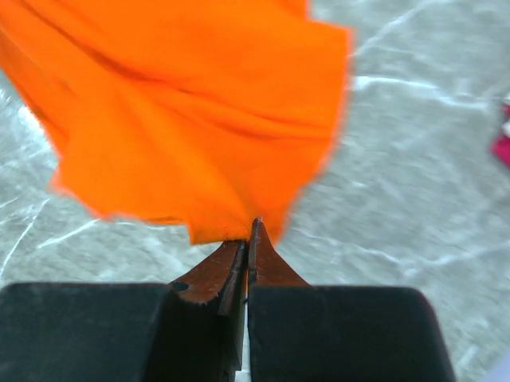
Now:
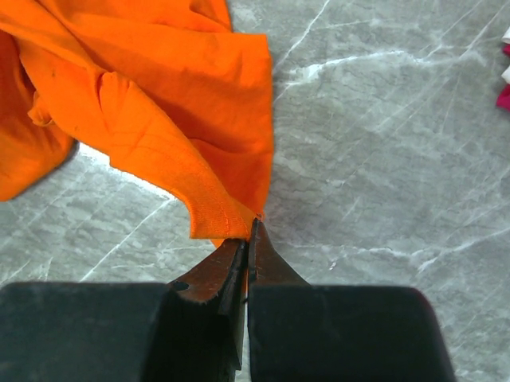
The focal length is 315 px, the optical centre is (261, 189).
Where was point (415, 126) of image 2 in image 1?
[428, 151]
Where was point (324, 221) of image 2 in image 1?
[337, 217]
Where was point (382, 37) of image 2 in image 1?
[421, 71]
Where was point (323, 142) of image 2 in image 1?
[354, 145]
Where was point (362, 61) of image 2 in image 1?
[401, 85]
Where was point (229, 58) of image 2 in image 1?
[301, 47]
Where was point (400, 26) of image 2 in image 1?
[435, 66]
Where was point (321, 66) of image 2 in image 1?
[368, 79]
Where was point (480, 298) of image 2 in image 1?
[442, 308]
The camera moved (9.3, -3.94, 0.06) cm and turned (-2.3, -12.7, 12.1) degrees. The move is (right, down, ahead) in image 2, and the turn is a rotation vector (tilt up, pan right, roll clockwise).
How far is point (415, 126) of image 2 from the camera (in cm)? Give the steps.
Same point in image 1: (428, 151)
Lens distortion: small
With the camera's turn undone = (428, 151) rotated by (2.3, 12.7, -12.1) degrees = (517, 83)
Parallax in x = 517 - 415 = 102 px
Pixels from centre = 517 - 261 = 256 px
Depth = (focal length * move right - pixels from centre * move ahead) / parallax = (315 * 9.3 - 256 * 0.06) / 102 = (2929.5 - 15.36) / 102 = 2914.14 / 102 = 28.6 cm
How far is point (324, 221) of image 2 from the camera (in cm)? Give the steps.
Same point in image 1: (337, 217)
Lens distortion: small
With the camera's turn undone = (337, 217) rotated by (2.3, 12.7, -12.1) degrees = (419, 180)
Parallax in x = 419 - 324 = 95 px
Pixels from centre = 419 - 261 = 158 px
Depth = (focal length * move right - pixels from centre * move ahead) / parallax = (315 * 9.3 - 158 * 0.06) / 95 = (2929.5 - 9.48) / 95 = 2920.02 / 95 = 30.7 cm
